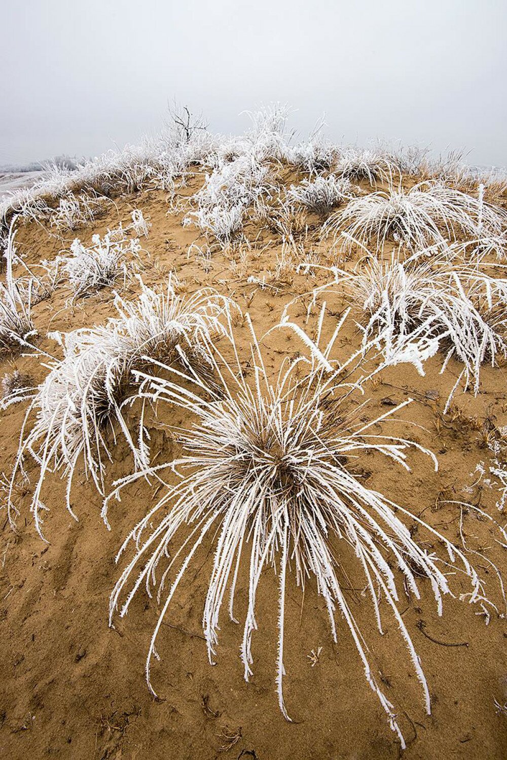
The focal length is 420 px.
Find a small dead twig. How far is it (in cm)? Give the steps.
Pixel: (436, 641)
Opposite edges: (416, 625), (467, 646)
Apparent size = sqrt((467 - 416)^2 + (646 - 625)^2) = 55 px
Actual size ≈ 8.8 cm
Distance = focal length * actual size / apparent size = 420 * 8.8 / 55 = 67.2 cm
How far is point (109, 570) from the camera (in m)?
0.805
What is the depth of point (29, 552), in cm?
86.2
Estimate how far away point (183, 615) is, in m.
0.735
